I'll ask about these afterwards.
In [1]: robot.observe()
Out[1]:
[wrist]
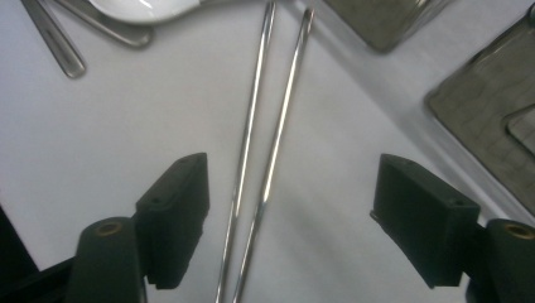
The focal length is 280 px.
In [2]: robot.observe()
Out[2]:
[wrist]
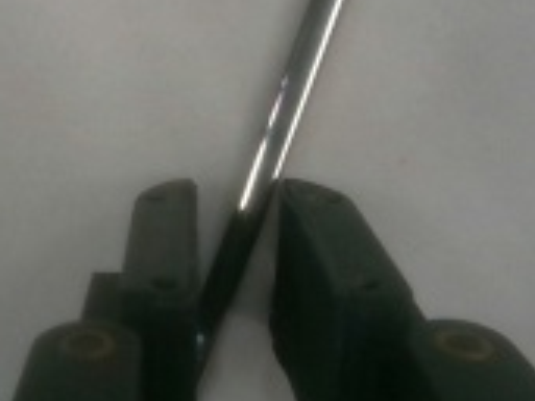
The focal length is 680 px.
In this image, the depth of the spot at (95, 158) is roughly 10.6 cm.
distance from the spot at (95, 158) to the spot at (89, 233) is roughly 1.2 cm
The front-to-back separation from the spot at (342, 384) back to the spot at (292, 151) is 3.9 cm.
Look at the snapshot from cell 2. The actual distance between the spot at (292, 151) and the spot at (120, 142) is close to 2.8 cm.
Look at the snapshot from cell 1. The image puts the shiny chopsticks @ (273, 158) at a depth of 16.8 cm.
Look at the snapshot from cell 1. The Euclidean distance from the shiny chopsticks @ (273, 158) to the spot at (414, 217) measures 9.9 cm.
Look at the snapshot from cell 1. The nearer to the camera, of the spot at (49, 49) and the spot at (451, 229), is the spot at (451, 229).
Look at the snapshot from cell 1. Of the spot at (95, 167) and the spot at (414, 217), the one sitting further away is the spot at (95, 167).
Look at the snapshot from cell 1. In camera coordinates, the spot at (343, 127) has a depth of 17.4 cm.
